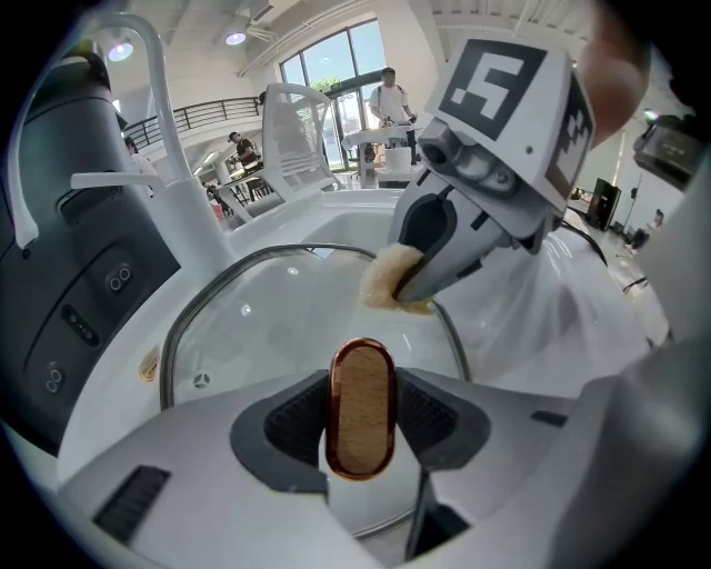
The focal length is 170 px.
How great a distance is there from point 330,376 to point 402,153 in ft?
2.40

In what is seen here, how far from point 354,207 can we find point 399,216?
0.15 meters

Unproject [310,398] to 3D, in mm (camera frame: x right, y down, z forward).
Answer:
(-22, 53, 66)

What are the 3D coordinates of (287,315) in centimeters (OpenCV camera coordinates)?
(-8.7, 3.9, 19.4)

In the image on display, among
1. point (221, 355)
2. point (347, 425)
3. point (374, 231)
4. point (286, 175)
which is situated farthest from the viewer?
point (286, 175)

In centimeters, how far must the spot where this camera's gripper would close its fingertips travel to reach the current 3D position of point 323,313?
13.3

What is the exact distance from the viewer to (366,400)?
0.249 feet

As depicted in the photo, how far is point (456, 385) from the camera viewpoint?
6.2 cm

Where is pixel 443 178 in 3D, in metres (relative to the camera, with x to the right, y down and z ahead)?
(0.064, -0.079, 0.104)

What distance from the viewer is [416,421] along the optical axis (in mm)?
64

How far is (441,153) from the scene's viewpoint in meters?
0.09

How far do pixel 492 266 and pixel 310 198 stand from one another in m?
0.34

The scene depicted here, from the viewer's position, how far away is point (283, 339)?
0.19 m

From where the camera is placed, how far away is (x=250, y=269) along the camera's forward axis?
15.7 cm

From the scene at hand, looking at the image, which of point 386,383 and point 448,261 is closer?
point 386,383

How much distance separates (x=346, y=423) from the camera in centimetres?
6.9

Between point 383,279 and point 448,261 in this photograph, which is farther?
point 383,279

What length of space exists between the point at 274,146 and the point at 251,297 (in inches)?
27.99

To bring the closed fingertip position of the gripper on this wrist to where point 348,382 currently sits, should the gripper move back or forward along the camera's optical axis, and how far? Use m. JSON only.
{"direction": "back", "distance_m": 0.030}

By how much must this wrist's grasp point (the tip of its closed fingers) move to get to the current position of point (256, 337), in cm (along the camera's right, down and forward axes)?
(-12.0, 0.6, 5.3)

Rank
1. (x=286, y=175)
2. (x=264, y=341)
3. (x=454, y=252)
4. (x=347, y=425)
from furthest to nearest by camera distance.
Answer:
(x=286, y=175)
(x=264, y=341)
(x=454, y=252)
(x=347, y=425)

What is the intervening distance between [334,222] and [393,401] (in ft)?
0.81

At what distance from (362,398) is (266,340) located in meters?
0.14

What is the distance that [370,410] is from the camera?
0.07 meters

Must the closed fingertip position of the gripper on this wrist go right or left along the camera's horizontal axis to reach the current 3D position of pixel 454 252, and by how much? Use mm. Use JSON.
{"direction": "right", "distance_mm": 58}

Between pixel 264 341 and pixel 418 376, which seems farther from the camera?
pixel 264 341

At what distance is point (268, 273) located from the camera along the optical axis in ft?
0.56
